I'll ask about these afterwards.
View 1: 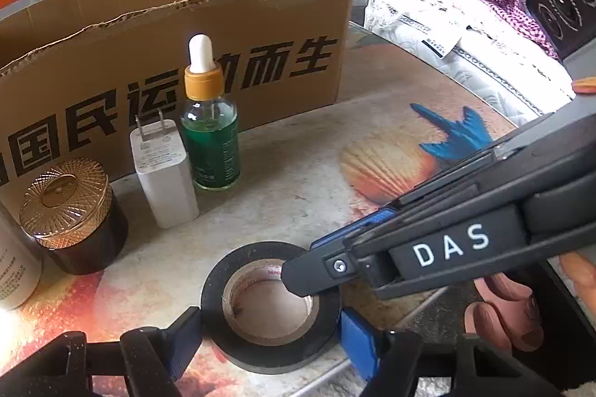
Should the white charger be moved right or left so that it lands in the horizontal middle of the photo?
right
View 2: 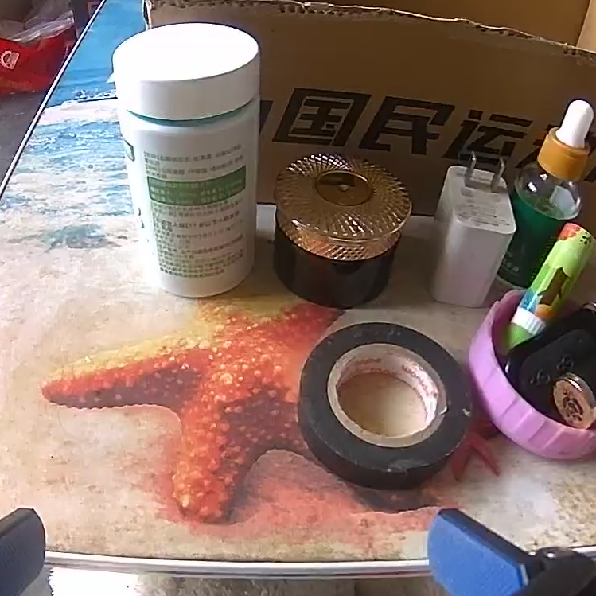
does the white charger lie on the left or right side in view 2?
right
